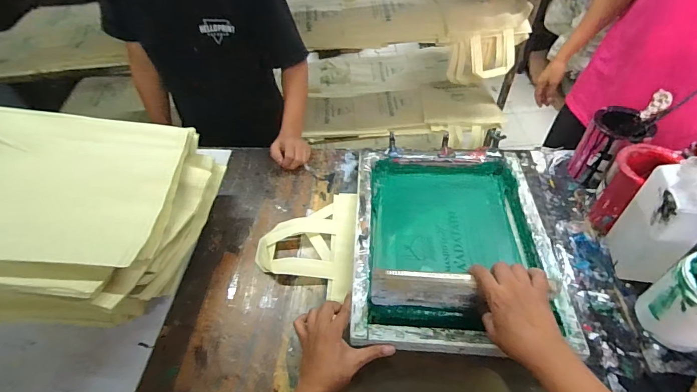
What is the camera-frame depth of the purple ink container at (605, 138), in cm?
79.4
